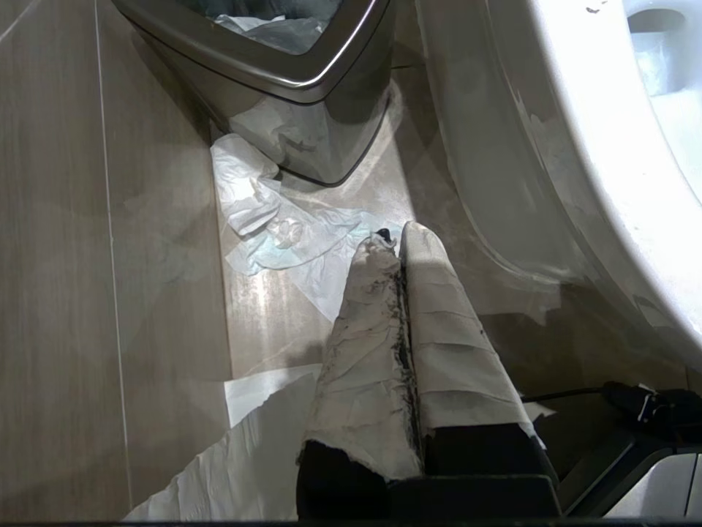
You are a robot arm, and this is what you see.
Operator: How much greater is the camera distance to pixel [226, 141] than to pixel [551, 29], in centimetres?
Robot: 42.0
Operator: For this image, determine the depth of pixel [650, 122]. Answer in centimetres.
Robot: 25.3
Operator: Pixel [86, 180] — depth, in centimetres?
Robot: 39.9
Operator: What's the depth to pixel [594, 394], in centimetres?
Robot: 61.4
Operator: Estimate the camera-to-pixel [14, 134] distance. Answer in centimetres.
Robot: 32.0
